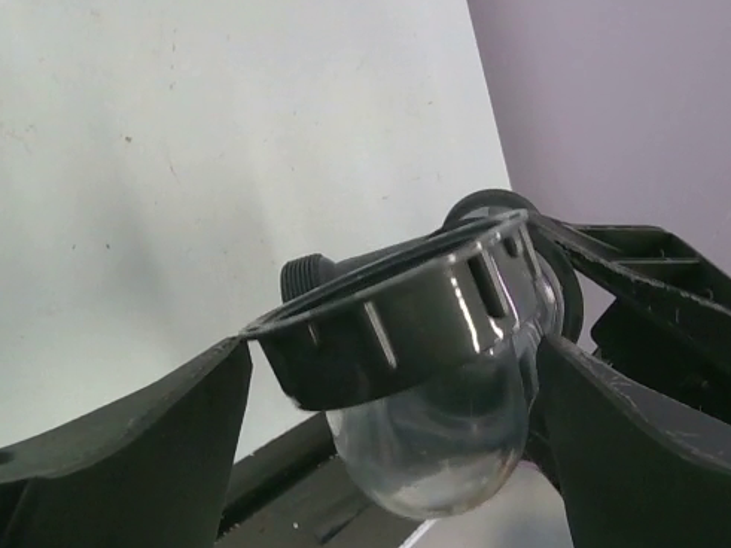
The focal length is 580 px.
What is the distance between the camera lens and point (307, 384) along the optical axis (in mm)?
135

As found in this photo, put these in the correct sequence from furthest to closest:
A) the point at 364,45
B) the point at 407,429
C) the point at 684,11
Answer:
1. the point at 684,11
2. the point at 364,45
3. the point at 407,429

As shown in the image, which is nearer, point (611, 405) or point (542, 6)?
point (611, 405)

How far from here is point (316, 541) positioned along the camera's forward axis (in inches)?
18.82

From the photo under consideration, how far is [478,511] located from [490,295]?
22.92 inches

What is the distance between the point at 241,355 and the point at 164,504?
0.173 ft

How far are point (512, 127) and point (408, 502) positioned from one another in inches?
30.18

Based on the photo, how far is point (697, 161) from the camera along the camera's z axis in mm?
692

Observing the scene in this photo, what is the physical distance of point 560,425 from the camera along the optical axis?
12.7cm

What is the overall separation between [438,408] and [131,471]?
7.1 centimetres

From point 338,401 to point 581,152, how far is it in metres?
0.738

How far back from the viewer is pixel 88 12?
15.66 inches

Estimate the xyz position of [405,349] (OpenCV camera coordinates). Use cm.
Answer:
(0.9, 1.6, 12.6)

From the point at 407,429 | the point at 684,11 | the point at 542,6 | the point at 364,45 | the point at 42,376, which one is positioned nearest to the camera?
the point at 407,429

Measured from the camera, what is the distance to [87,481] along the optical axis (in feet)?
0.244

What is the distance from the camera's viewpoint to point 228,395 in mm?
135

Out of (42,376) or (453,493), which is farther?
(42,376)

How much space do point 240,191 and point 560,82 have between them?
0.506 meters

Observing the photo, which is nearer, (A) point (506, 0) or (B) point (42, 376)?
(B) point (42, 376)

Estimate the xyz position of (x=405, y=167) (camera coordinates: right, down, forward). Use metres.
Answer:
(0.043, -0.114, 0.628)

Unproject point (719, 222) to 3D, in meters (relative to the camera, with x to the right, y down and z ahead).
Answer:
(0.433, -0.063, 0.691)

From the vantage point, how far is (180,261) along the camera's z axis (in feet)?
1.397

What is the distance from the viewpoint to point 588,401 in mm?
108
